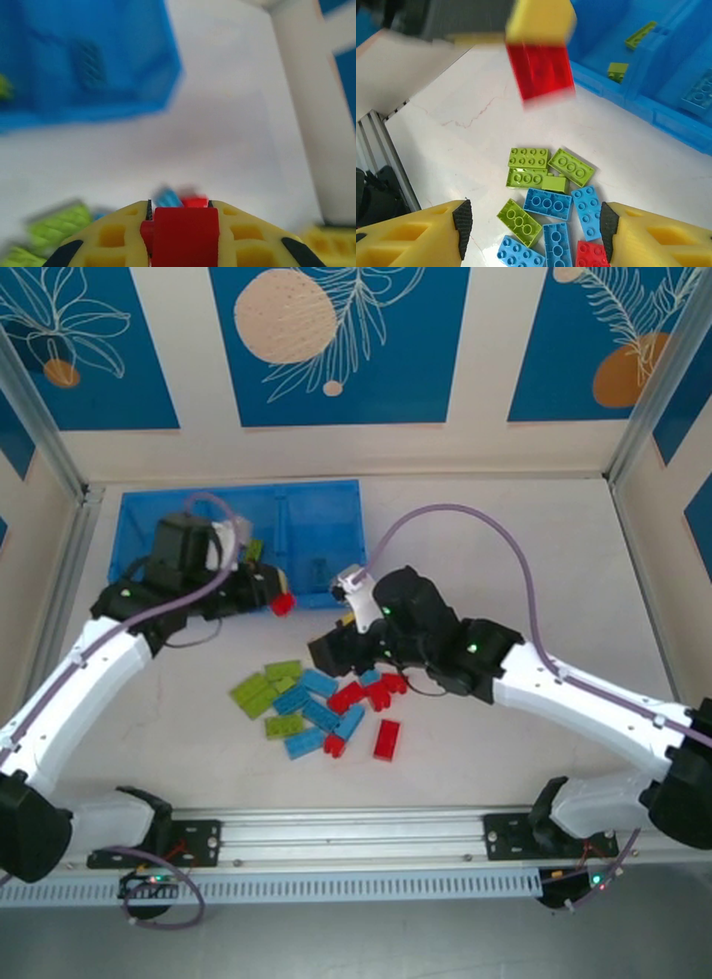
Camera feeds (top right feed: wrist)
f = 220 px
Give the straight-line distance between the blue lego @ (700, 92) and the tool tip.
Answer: around 32.0 centimetres
